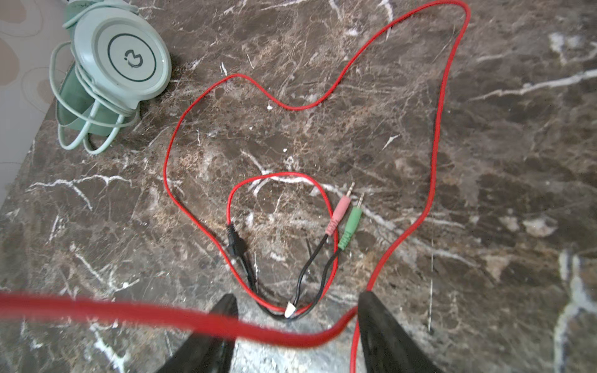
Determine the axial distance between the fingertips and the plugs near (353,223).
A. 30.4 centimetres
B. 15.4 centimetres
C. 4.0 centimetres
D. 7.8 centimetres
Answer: D
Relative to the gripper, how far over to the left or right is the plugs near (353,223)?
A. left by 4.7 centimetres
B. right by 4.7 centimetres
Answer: B
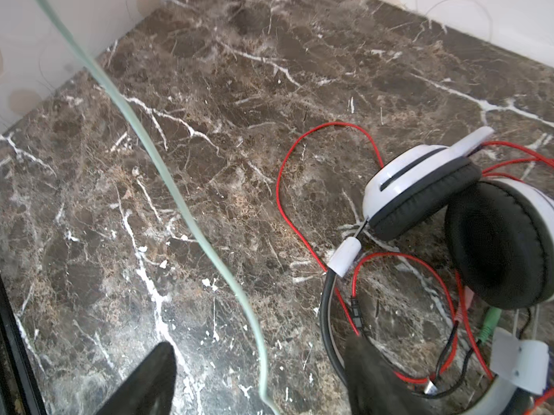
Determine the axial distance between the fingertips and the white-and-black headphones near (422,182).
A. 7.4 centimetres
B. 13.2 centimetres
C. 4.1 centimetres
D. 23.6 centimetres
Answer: B
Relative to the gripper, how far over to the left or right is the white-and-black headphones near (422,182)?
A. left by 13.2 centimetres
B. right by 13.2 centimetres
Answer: B
